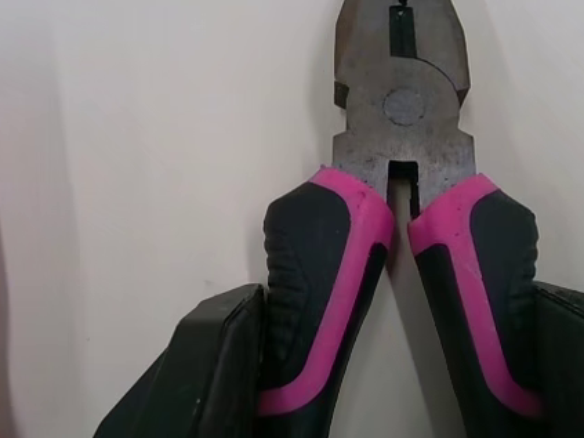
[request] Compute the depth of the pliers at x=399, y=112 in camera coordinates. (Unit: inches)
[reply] 4.0 inches
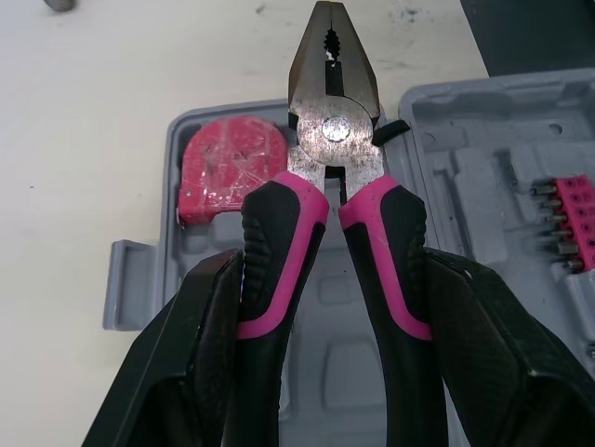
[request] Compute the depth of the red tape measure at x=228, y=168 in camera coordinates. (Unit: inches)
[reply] 7.5 inches
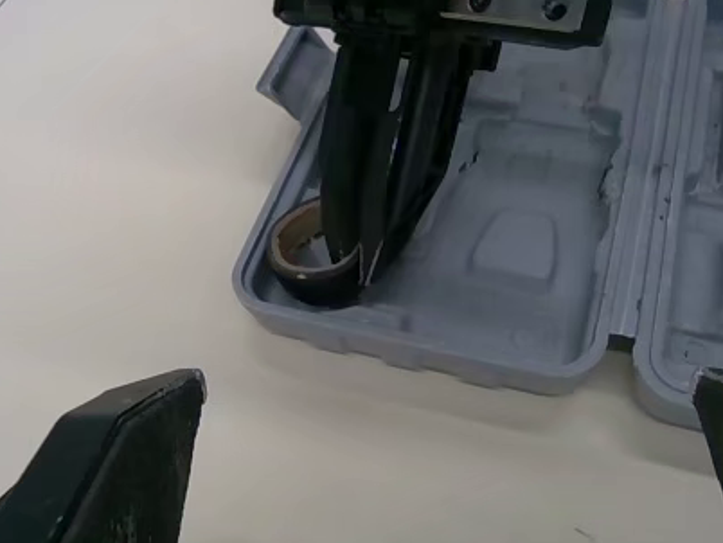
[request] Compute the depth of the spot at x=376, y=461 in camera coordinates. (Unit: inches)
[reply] 8.4 inches
